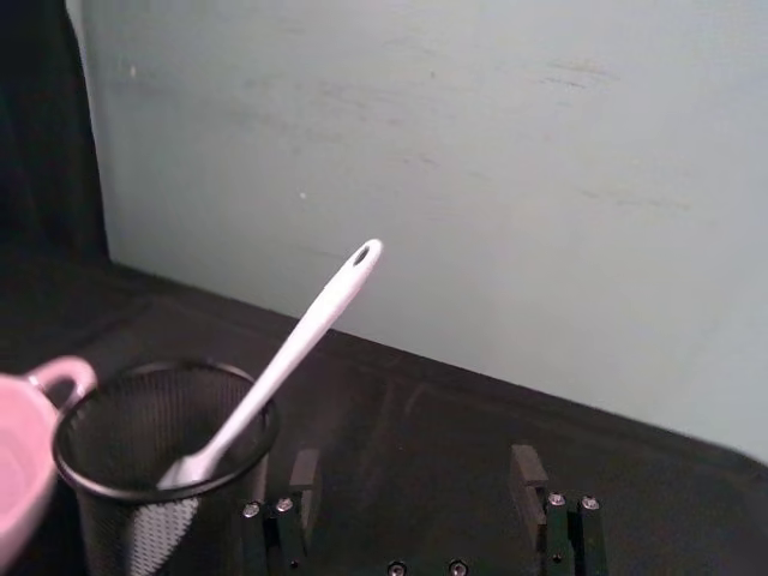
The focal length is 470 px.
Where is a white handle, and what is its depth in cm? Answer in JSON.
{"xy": [345, 285], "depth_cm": 21.5}
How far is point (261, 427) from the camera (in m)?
0.232
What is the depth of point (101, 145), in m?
0.866
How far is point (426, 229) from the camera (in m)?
0.742
